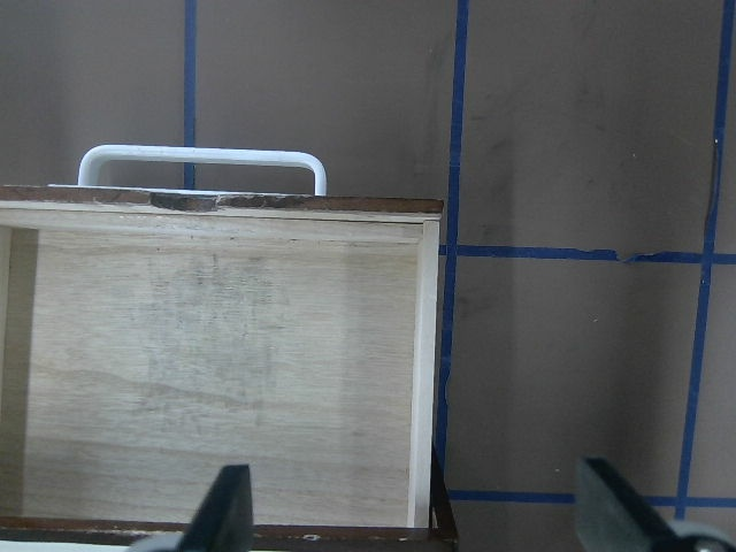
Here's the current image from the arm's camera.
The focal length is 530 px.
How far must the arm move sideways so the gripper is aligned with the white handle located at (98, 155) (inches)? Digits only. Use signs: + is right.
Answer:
-7.6
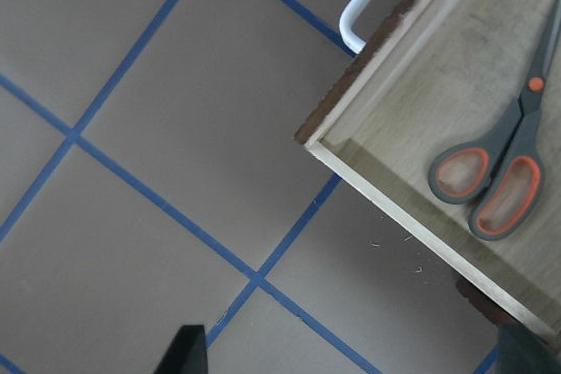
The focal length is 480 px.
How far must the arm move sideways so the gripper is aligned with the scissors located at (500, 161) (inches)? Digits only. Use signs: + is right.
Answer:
4.8
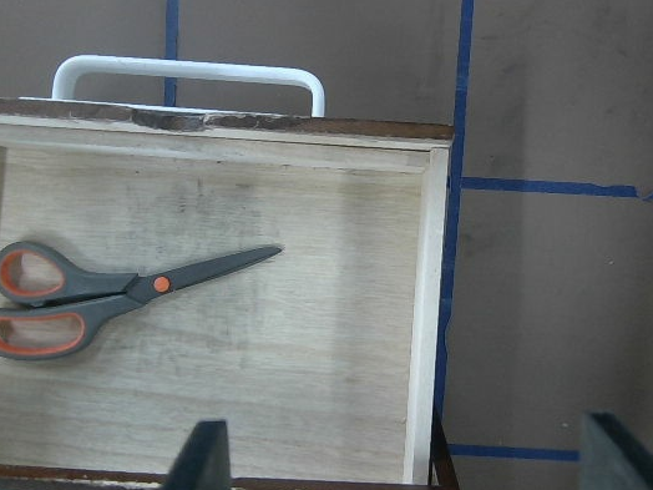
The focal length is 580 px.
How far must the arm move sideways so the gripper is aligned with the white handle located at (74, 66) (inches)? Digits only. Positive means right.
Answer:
-7.2
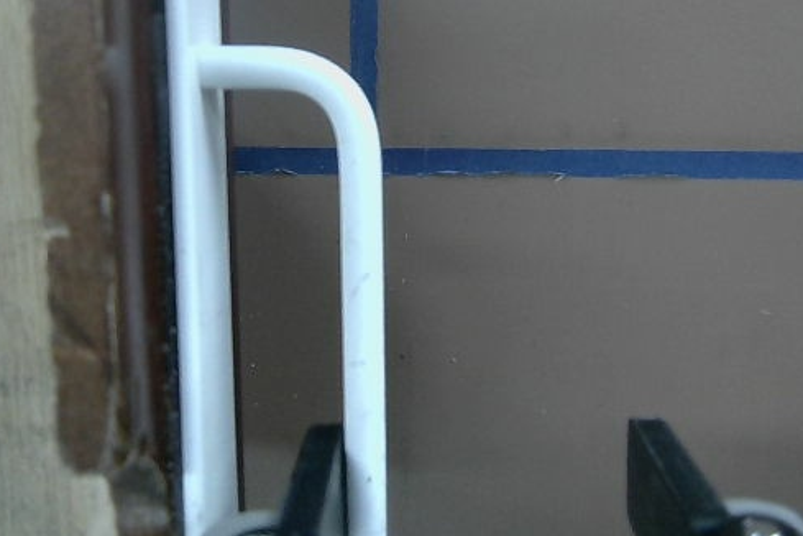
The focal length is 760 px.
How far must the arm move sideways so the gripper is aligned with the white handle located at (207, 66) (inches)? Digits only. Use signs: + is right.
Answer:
-2.1
